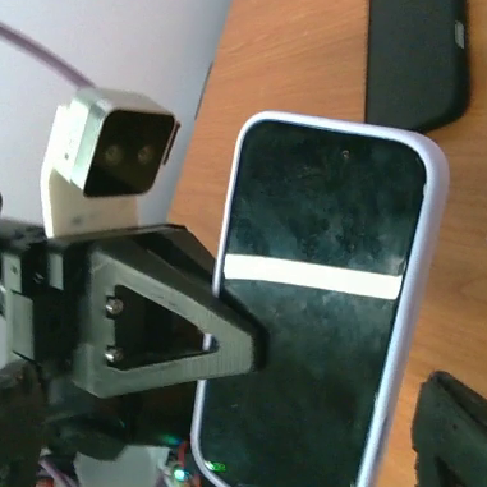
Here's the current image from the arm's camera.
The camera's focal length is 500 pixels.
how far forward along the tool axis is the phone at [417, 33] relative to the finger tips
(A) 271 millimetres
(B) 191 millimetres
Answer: A
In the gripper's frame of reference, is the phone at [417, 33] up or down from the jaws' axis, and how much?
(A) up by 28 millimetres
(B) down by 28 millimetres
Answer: A
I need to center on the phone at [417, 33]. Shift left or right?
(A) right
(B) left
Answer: A
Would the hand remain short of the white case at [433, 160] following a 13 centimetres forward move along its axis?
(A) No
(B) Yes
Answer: A
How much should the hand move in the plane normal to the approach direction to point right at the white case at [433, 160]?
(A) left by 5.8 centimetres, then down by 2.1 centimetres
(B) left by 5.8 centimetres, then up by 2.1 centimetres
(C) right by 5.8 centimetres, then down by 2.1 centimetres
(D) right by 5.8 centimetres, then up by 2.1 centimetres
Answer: D
